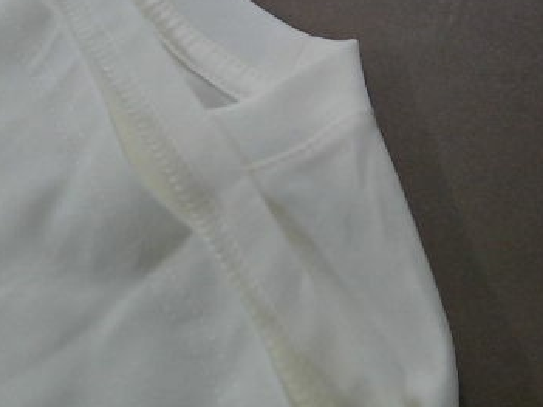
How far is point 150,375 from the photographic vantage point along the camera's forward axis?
0.625 feet

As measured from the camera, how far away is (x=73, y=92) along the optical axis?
8.81 inches

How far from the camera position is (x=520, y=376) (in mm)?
167

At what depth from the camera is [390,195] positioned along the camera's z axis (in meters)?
0.184

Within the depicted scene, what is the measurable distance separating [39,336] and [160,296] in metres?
0.036

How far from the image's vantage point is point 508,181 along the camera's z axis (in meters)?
0.180

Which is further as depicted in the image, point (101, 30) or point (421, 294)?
point (101, 30)

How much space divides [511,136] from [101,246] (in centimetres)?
11.6

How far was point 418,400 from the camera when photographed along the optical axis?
0.551ft

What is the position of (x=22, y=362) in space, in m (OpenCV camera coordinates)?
(-0.067, 0.042, 0.202)

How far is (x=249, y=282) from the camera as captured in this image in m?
0.189

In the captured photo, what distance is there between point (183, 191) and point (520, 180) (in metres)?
0.091

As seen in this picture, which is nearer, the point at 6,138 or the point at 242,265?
the point at 242,265

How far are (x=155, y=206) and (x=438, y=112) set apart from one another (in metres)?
0.083

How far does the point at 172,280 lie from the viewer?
0.642 feet

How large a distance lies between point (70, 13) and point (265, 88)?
0.076m

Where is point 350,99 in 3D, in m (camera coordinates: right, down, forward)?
(0.022, -0.029, 0.195)

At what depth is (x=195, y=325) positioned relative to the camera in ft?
0.625

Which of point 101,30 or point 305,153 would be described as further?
point 101,30

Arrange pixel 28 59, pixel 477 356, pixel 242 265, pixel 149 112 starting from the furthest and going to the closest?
pixel 28 59 > pixel 149 112 > pixel 242 265 > pixel 477 356

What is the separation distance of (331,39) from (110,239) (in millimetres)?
85

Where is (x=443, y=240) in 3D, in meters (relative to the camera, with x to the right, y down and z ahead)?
(0.044, 0.009, 0.181)

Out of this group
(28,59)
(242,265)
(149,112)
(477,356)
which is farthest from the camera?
(28,59)
